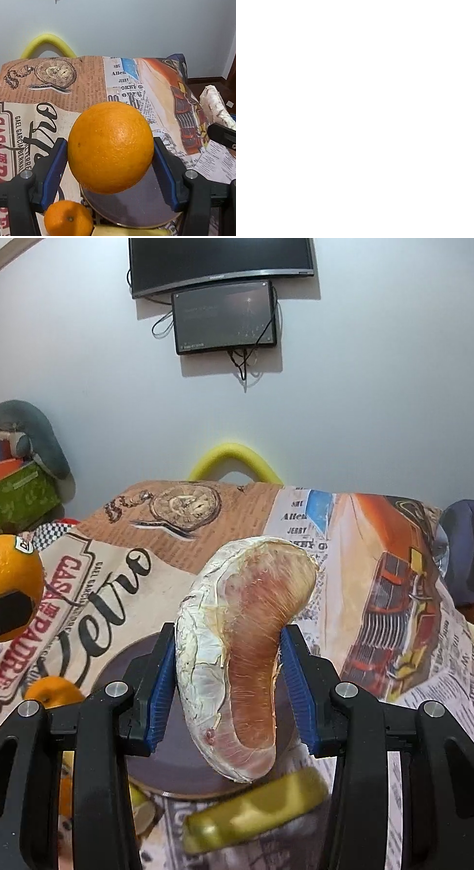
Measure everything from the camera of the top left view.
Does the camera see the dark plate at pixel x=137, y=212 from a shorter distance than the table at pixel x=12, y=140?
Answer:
yes
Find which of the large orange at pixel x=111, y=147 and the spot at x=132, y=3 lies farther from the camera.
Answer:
The more distant is the spot at x=132, y=3.
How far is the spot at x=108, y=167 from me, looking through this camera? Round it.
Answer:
9 cm from the camera.
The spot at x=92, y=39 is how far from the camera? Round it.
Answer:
117 cm from the camera.
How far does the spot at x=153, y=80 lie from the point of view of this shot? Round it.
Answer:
About 51 cm from the camera.
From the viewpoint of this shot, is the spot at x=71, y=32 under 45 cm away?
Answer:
no
